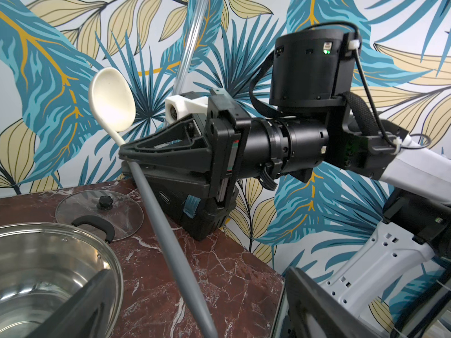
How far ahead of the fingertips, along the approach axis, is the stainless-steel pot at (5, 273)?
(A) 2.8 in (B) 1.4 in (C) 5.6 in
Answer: (C)
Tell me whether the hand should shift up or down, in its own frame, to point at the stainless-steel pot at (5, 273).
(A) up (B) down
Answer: (B)
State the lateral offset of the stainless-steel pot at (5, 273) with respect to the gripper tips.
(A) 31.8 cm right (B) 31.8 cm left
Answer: (B)
